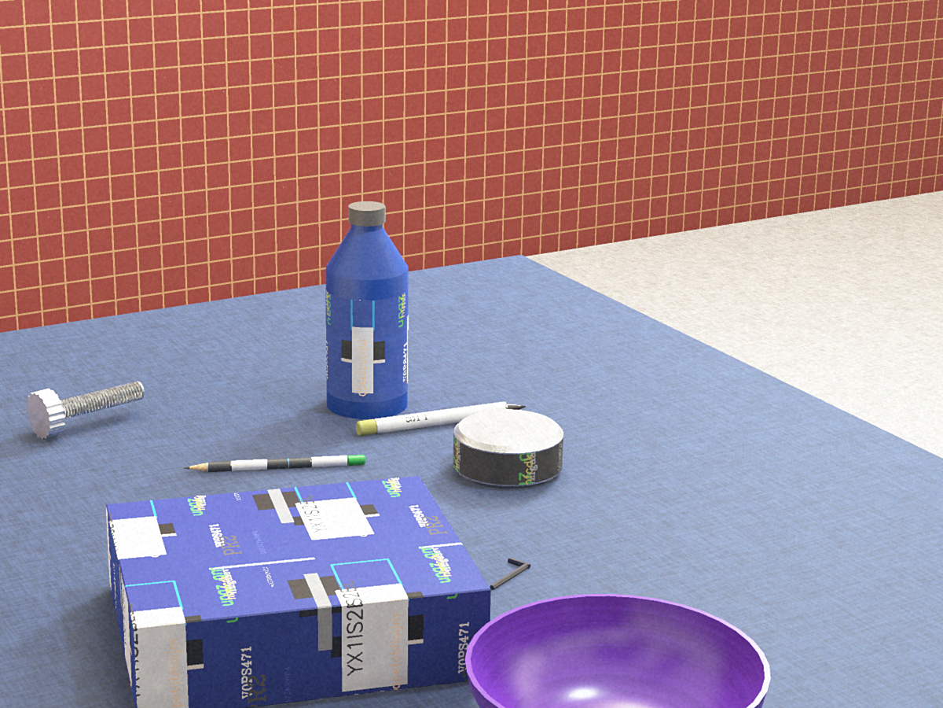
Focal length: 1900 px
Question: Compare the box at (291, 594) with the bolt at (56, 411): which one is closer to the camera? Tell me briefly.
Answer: That would be the box.

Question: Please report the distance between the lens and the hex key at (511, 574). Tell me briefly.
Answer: Close to 1.29m.

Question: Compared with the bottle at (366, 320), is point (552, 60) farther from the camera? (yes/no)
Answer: Yes.

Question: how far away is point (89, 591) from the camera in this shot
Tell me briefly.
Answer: Somewhere near 1.27m.

